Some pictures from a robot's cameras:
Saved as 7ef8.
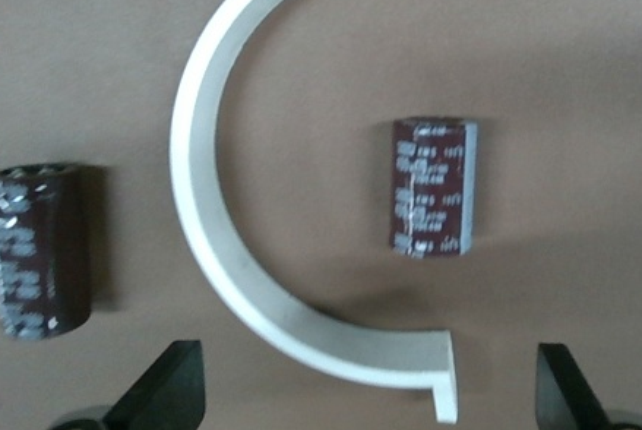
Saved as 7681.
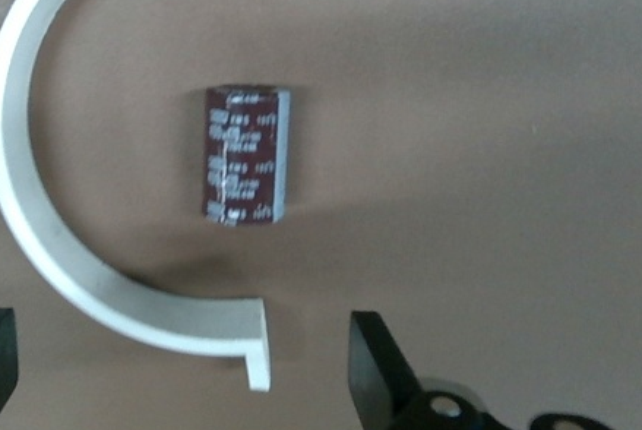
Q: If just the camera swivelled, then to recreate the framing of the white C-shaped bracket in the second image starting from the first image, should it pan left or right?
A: right
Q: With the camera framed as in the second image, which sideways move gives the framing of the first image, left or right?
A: left
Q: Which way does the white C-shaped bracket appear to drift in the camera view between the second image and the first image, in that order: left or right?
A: right
